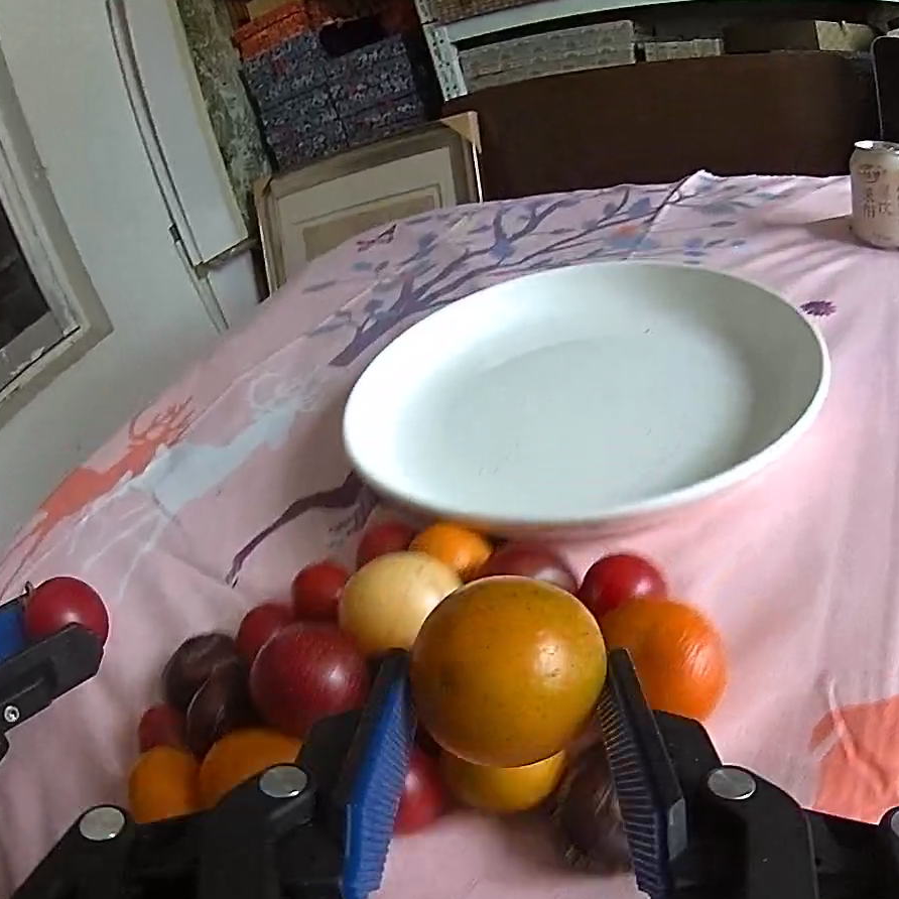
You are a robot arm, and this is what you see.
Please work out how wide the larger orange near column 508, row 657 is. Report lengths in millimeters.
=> 34 millimeters
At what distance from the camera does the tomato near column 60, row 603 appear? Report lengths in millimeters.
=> 157 millimeters
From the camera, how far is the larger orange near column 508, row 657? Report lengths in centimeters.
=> 10.3 centimeters
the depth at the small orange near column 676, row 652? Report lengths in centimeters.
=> 17.1 centimeters
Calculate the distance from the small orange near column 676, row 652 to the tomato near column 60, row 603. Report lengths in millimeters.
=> 190 millimeters
